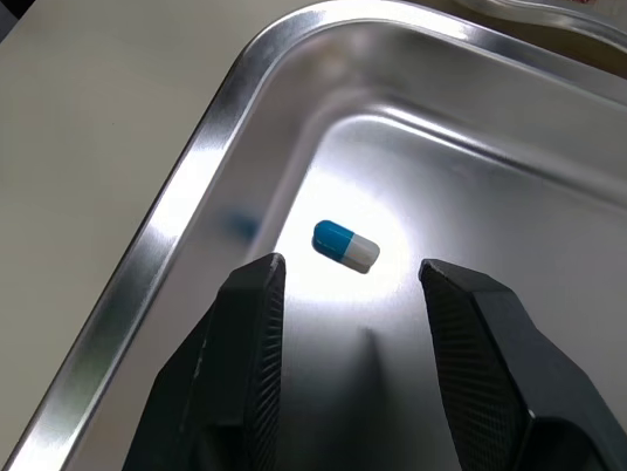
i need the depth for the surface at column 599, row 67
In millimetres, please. Roughly 158 millimetres
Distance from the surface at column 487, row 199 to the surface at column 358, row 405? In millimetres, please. Roughly 78 millimetres
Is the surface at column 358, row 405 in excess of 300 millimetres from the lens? No
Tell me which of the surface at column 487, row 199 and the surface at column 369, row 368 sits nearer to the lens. The surface at column 369, row 368
